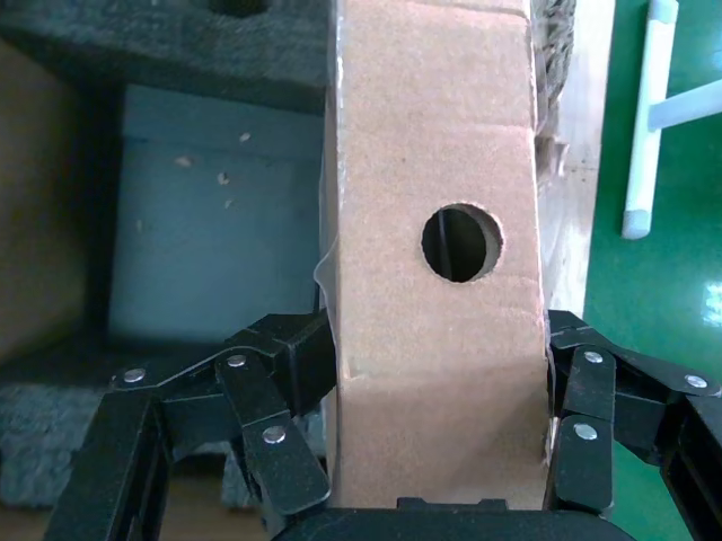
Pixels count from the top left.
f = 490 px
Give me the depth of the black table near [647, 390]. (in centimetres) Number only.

No black table in view.

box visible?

Yes.

